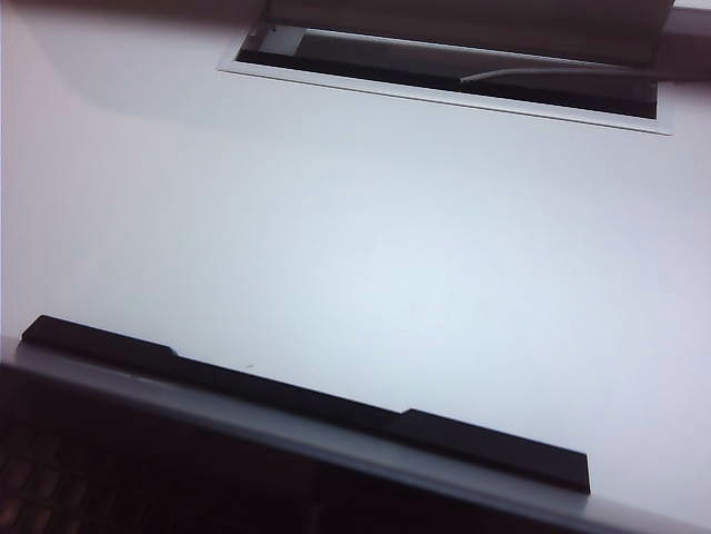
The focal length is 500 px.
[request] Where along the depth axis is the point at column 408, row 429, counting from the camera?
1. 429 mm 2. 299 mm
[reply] 2
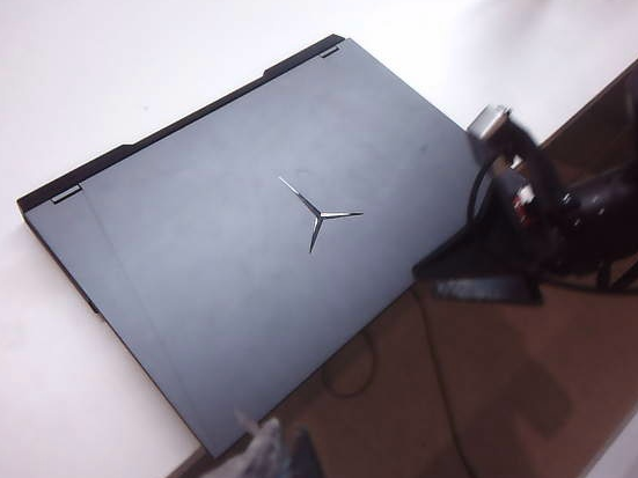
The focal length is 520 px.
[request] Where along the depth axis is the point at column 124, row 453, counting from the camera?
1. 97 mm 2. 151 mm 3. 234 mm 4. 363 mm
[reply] 4
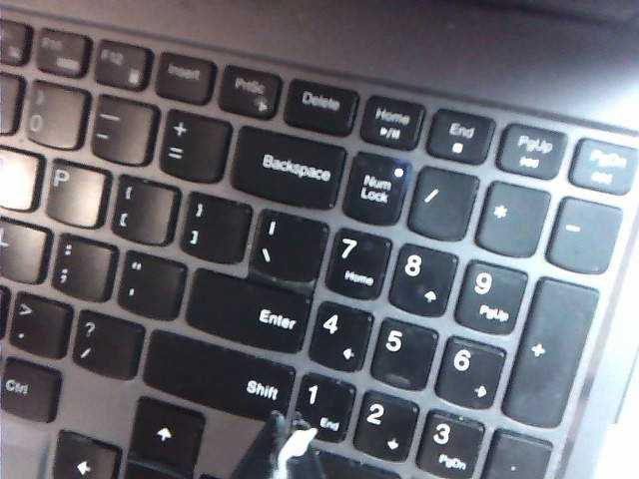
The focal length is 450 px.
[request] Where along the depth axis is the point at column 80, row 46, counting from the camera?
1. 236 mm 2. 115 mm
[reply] 2
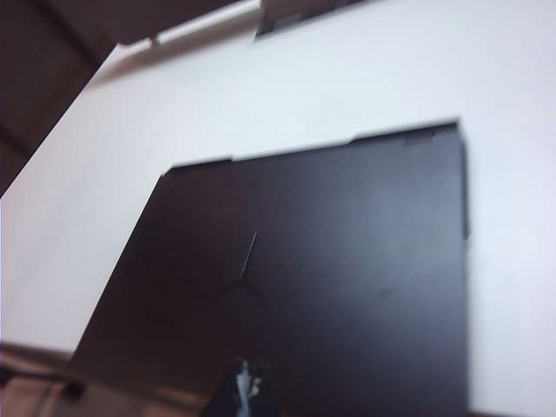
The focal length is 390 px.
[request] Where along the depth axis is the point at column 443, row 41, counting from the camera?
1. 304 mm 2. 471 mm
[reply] 2
